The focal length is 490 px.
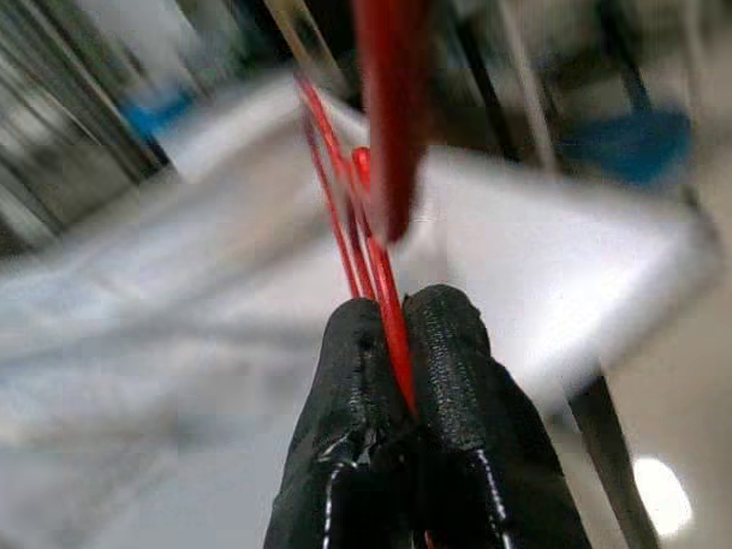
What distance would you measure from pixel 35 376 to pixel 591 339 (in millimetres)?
397

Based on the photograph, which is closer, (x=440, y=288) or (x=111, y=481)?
(x=440, y=288)

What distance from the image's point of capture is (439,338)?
0.237 ft

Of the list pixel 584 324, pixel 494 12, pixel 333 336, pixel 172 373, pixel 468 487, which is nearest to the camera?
pixel 468 487

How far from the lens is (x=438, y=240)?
1.233ft

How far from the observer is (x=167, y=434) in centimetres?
30.6

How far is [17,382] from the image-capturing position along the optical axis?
14.65 inches

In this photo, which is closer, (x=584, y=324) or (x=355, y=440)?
(x=355, y=440)

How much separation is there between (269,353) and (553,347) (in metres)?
0.182

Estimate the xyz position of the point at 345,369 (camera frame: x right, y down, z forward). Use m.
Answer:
(-0.003, 0.013, 0.068)

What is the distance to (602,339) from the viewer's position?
0.851 feet

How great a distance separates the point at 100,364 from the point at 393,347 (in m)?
0.367

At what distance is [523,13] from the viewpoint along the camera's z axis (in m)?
0.984

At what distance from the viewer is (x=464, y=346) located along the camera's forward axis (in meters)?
0.070

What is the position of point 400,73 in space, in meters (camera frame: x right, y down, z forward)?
(0.006, -0.032, 0.077)

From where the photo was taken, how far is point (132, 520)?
29.4 cm

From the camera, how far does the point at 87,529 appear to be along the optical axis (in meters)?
0.296

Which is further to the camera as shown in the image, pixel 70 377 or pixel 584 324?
pixel 70 377

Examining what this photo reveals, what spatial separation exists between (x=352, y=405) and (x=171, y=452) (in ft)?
0.929

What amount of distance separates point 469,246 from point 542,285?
0.231 feet

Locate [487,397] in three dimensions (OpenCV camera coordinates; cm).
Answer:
(1.6, 1.6, 6.3)

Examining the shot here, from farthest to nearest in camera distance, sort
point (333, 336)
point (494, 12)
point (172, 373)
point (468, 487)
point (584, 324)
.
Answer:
point (494, 12)
point (172, 373)
point (584, 324)
point (333, 336)
point (468, 487)

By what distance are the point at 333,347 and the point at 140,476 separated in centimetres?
29.0
